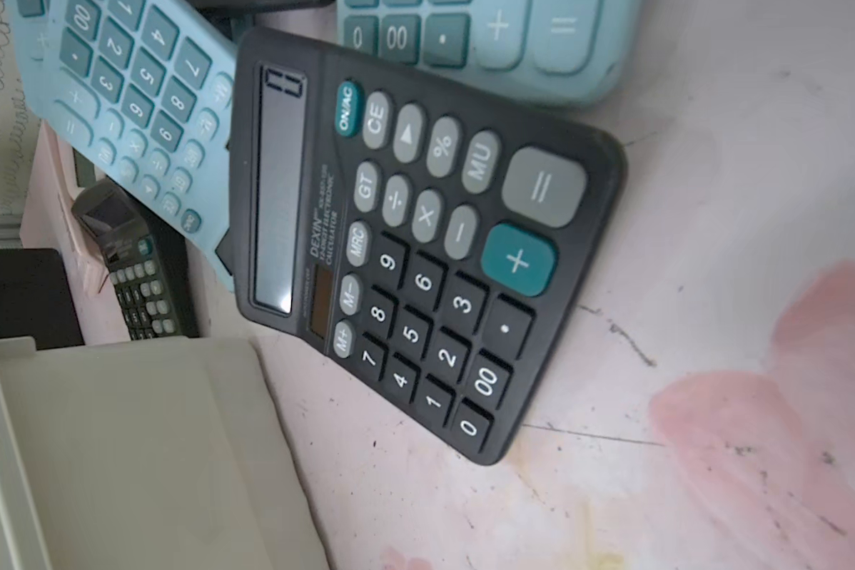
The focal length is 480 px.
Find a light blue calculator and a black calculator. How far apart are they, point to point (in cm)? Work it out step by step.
Light blue calculator: pixel (512, 14), depth ≈ 14.6 cm
Black calculator: pixel (422, 201), depth ≈ 16.5 cm
Gap in the image plane ≈ 5.4 cm
Depth gap = 16.5 − 14.6 = 1.9 cm
Straight-line distance = √(gap in the image plane² + depth gap²) = √(5.4² + 1.9²) = 5.7 cm
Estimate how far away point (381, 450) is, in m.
0.248
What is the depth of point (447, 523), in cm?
22.5
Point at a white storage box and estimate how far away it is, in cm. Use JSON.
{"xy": [141, 499], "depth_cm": 24.1}
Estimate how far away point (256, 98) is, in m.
0.187
